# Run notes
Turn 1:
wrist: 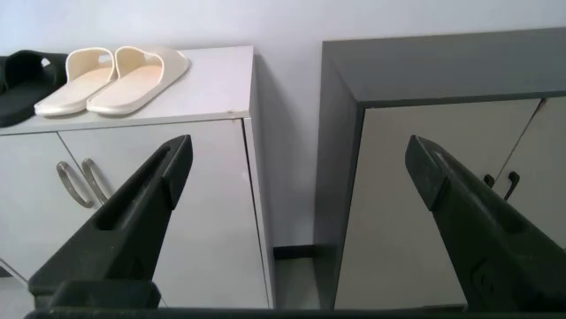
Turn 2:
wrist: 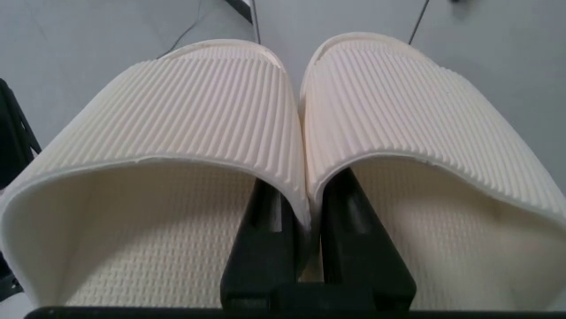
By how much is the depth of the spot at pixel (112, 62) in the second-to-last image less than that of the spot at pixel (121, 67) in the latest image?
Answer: 446 millimeters
